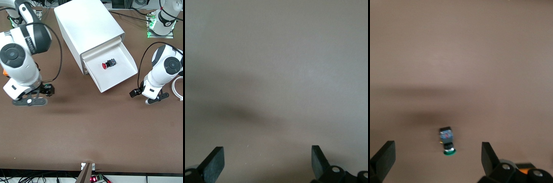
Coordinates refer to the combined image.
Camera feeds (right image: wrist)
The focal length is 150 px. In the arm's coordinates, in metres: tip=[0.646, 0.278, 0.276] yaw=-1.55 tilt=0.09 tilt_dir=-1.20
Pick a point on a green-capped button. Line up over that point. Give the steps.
Green-capped button: pixel (447, 143)
Spot straight below the gripper: (436, 104)
Error right in the picture ≈ 0.030 m
Error up in the picture ≈ -0.115 m
Picture right, in the arm's axes = (cos(yaw), sin(yaw)) = (cos(-1.55), sin(-1.55)) = (0.021, -1.000)
Picture up, in the arm's axes = (-sin(yaw), cos(yaw)) = (1.000, 0.021)
Move = error right × picture right + error up × picture up = 0.030 × (0.021, -1.000) + (-0.115) × (1.000, 0.021) = (-0.114, -0.032) m
Goal = tip + move = (0.646, 0.278) + (-0.114, -0.032) = (0.532, 0.246) m
Length of the move = √((-0.114)² + (-0.032)²) = 0.118 m
Lined up to begin with (within 0.02 m)? 0.118 ≥ 0.02, so no
